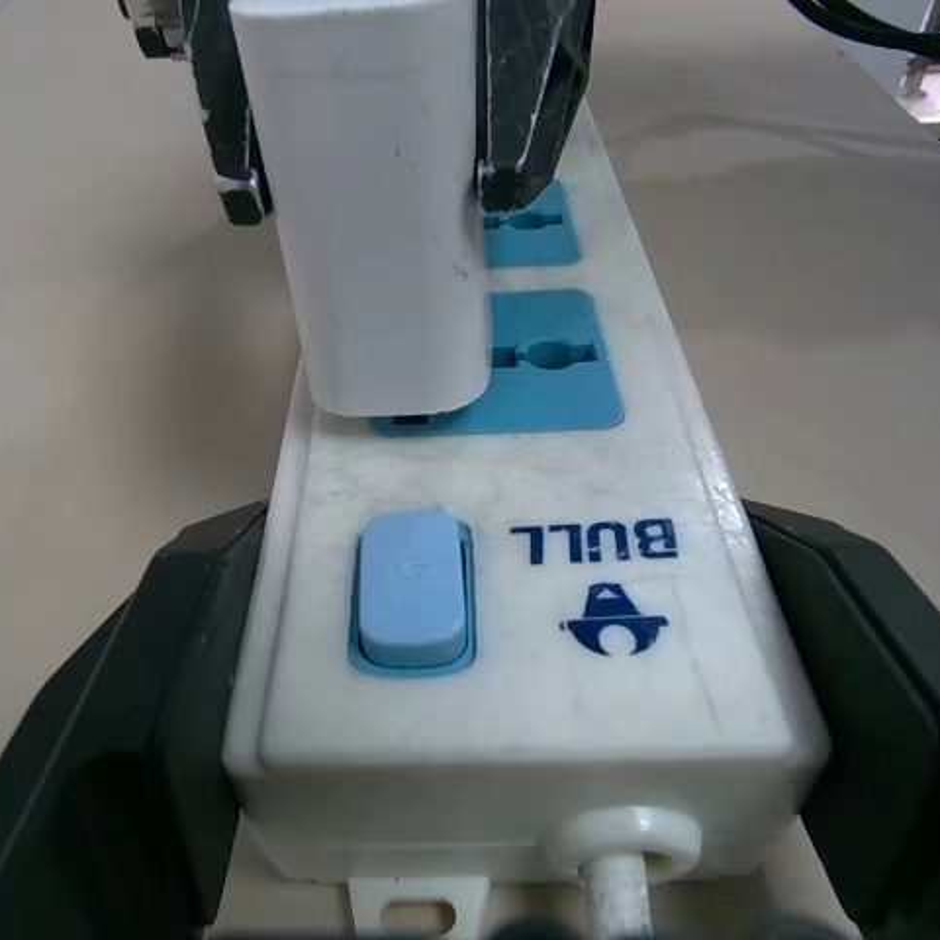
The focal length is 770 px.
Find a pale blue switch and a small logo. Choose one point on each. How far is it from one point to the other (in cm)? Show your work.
Pale blue switch: pixel (410, 592), depth ≈ 7.7 cm
Small logo: pixel (610, 608), depth ≈ 7.8 cm
Offset in the image plane ≈ 2.0 cm
Depth offset = 7.8 - 7.7 = 0.1 cm
Distance = sqrt(offset in the image plane^2 + depth offset^2) = sqrt(2.0^2 + 0.1^2) = 2.0 cm
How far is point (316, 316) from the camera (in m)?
0.085
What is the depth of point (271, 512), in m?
0.094
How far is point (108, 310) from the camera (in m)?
0.183
